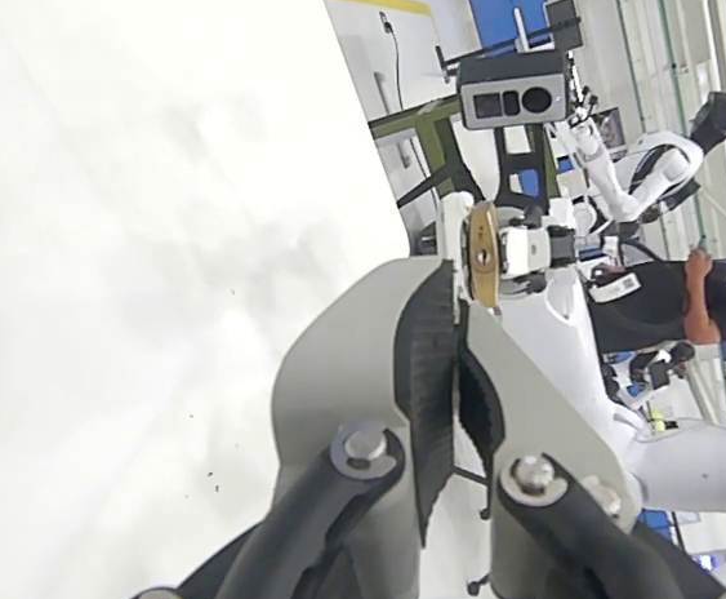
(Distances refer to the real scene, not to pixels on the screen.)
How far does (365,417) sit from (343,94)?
68.4cm

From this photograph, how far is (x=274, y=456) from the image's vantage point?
0.432m

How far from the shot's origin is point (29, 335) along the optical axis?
0.283 m

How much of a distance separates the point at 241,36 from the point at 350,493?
522 millimetres

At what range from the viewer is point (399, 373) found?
102 millimetres

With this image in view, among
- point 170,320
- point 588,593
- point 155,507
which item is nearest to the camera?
point 588,593

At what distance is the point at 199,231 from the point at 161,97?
0.287ft

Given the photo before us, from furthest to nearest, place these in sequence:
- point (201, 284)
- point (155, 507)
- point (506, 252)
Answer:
point (201, 284)
point (155, 507)
point (506, 252)

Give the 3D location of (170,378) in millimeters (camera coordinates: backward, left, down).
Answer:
(-360, 105, 44)

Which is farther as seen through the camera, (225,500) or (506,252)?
(225,500)

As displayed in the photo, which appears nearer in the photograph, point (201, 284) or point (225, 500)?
point (225, 500)

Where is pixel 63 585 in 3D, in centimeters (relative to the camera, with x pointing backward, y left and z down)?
(-26.9, 12.3, 11.8)

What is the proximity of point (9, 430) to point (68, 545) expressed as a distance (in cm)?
5.5

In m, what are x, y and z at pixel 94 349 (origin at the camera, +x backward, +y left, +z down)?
(-0.315, 0.126, 0.024)

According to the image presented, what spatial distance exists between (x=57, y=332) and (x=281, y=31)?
422 mm

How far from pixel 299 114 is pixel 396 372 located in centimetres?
54.6

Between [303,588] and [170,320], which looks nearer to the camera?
[303,588]

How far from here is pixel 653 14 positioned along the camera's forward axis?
5008 millimetres

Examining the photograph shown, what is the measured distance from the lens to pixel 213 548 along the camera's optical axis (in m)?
0.356

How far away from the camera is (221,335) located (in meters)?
0.413

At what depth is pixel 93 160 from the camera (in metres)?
0.346

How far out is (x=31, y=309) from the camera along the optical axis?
0.948ft

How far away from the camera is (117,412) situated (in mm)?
319
